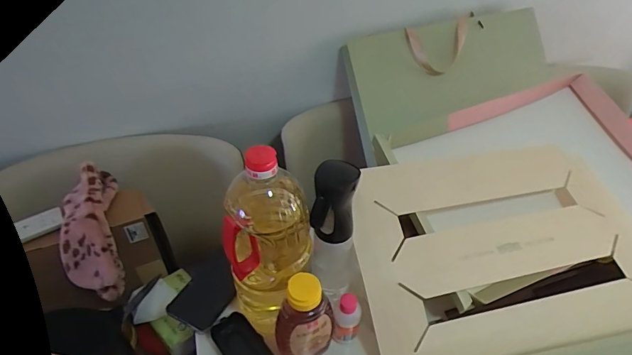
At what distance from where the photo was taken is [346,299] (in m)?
0.527

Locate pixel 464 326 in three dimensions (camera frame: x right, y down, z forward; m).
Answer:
(0.197, 0.198, 0.534)

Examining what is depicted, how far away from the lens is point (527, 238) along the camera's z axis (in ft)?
1.898

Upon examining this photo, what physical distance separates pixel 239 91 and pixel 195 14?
0.280 metres

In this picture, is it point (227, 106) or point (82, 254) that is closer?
point (82, 254)

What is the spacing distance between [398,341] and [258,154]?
0.313 meters

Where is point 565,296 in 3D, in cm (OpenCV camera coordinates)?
(33.9, 16.1, 54.7)

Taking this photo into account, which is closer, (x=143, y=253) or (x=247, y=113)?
(x=143, y=253)

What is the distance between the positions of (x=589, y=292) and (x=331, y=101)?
595mm

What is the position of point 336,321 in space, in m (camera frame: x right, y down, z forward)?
(0.028, 0.190, 0.531)

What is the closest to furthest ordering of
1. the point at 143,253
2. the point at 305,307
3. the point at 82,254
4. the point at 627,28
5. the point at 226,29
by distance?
the point at 305,307 → the point at 226,29 → the point at 82,254 → the point at 143,253 → the point at 627,28

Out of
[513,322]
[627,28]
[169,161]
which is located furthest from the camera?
[627,28]

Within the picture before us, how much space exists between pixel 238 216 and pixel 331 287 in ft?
0.697

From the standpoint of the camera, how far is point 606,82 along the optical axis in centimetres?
96.8

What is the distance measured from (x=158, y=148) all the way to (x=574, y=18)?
1083 millimetres

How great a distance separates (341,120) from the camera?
84.7 centimetres

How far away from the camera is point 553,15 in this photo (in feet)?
3.390

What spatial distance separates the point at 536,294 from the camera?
55.0 cm

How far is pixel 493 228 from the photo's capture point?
1.920ft

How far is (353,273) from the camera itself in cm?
59.4

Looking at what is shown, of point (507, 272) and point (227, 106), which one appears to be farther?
point (227, 106)

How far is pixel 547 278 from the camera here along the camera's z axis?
0.555 meters

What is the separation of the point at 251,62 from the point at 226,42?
3.54 inches
